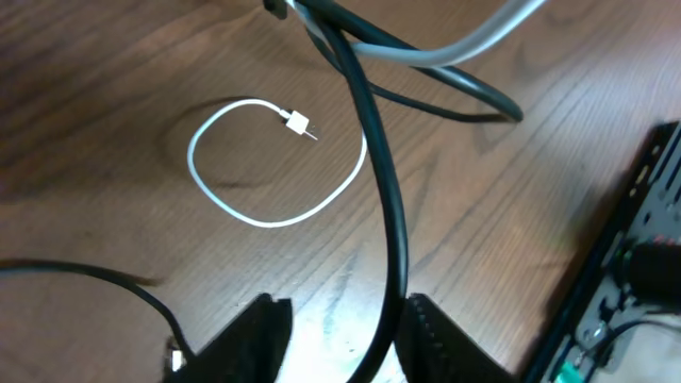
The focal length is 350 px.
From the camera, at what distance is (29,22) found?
0.209 m

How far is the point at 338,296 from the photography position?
0.266m

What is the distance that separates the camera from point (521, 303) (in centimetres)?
33.0

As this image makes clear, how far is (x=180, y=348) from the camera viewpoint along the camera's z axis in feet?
0.740

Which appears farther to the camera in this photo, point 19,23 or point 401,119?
point 401,119

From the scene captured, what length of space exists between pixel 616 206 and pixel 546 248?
116 millimetres

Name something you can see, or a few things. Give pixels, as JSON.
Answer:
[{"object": "white cable", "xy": [279, 226]}]

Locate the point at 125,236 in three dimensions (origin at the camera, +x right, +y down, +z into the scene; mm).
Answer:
(-139, 29, 219)

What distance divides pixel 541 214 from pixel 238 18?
0.327 m

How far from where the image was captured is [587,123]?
379mm

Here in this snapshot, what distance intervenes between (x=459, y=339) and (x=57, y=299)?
0.240 metres

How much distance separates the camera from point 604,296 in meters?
0.333

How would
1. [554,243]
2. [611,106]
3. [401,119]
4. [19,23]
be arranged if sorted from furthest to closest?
[611,106]
[554,243]
[401,119]
[19,23]

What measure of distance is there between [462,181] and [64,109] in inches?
11.89

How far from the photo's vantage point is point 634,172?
398mm

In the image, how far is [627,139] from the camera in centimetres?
40.1

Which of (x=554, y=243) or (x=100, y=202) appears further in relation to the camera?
(x=554, y=243)

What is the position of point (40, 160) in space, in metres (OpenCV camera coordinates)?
(-0.182, -0.019, 0.206)
